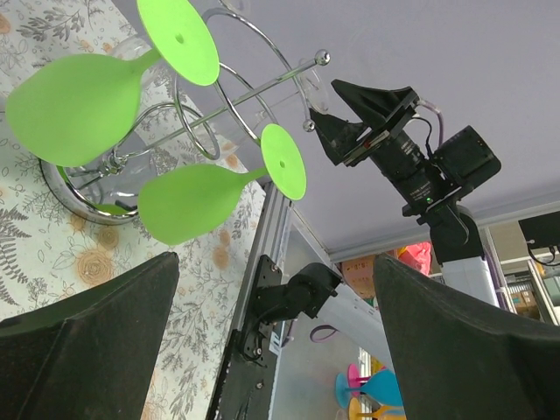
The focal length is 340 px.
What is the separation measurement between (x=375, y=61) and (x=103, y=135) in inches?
19.18

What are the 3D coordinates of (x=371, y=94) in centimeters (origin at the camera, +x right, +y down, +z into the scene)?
(11.0, -14.8, 42.0)

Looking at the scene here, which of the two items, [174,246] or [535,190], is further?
[535,190]

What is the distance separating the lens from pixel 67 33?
44.6 cm

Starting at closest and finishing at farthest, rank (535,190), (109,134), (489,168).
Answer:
1. (109,134)
2. (489,168)
3. (535,190)

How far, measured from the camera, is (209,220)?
1.184 feet

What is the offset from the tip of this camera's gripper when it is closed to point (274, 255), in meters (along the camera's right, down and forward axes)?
(-0.013, 0.068, 0.566)

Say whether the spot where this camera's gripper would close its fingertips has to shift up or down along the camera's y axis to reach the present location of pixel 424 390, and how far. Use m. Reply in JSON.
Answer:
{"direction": "down", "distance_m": 0.032}

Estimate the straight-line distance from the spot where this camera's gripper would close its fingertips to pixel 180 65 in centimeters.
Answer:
15.7

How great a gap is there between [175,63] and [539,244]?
3.299 feet

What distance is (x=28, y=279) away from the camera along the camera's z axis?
0.327 m

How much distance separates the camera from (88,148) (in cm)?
29.4

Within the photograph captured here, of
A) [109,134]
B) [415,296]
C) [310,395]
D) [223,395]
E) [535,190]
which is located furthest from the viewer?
[535,190]

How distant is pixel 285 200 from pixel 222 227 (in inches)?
10.62

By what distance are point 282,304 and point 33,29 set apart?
509 millimetres

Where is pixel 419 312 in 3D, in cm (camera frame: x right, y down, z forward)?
(4.0, 2.9, 10.0)

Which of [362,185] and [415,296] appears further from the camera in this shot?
[362,185]

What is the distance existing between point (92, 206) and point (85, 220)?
20mm

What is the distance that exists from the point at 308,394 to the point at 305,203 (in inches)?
17.04

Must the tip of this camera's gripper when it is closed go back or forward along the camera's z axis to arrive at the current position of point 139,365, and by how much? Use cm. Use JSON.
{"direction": "back", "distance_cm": 4.0}

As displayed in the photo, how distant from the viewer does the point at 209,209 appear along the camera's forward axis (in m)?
0.352

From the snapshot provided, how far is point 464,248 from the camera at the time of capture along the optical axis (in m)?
0.438

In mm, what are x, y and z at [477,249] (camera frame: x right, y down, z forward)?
(249, 45, 432)

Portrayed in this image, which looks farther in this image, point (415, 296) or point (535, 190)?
point (535, 190)

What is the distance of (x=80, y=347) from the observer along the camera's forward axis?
0.077 metres

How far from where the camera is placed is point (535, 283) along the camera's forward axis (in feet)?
11.753

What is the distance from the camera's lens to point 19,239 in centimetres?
33.1
